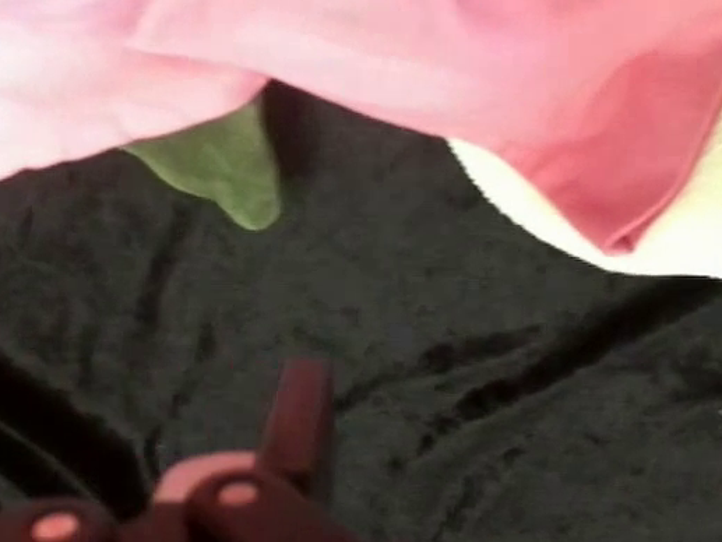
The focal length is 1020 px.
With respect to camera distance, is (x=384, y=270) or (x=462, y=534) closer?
(x=384, y=270)

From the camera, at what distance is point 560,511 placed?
38.6 cm

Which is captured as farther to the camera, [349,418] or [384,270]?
[349,418]

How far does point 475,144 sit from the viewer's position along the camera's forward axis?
26.5 cm

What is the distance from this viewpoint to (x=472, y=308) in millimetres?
355

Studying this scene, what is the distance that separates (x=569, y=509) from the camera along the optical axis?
0.385m

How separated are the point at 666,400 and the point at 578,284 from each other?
0.177 feet

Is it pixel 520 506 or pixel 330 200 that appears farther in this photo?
pixel 520 506

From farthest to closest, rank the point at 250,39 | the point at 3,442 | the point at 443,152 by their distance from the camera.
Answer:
the point at 3,442 > the point at 443,152 > the point at 250,39

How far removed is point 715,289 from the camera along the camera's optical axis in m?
0.329

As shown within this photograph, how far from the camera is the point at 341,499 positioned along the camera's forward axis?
40.9cm

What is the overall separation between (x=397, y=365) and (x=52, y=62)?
173 mm

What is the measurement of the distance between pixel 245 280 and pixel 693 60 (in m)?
0.186

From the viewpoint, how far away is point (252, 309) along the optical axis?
378 millimetres

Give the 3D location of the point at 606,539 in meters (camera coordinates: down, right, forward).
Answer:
(0.102, 0.094, 0.386)

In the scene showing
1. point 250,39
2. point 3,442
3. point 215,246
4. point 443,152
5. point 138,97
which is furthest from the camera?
point 3,442

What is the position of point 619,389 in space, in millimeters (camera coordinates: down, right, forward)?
(41, 91, 355)

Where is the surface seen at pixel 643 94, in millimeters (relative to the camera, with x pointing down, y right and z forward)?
(-44, 70, 249)

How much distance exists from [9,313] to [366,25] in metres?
0.231

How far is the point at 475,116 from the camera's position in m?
0.253

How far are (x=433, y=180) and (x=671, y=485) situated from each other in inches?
5.62

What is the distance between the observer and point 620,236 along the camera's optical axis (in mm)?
262

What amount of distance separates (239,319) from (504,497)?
12.1 centimetres
